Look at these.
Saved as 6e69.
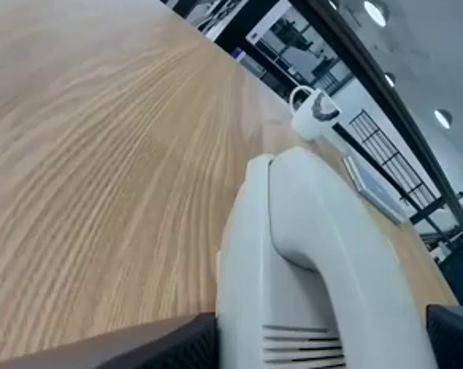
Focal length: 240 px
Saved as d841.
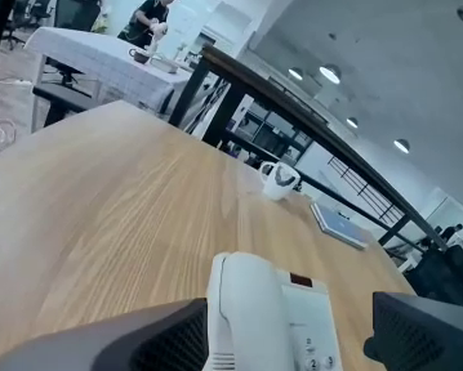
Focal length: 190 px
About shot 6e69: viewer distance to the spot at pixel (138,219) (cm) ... 15
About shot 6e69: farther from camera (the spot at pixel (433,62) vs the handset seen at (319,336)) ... spot at pixel (433,62)
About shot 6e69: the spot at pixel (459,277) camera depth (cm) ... 88
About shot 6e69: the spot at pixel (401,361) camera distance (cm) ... 5
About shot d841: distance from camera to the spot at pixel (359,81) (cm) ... 395
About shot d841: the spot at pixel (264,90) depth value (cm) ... 67
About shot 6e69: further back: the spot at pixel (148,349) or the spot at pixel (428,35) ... spot at pixel (428,35)
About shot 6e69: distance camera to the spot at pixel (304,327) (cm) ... 8
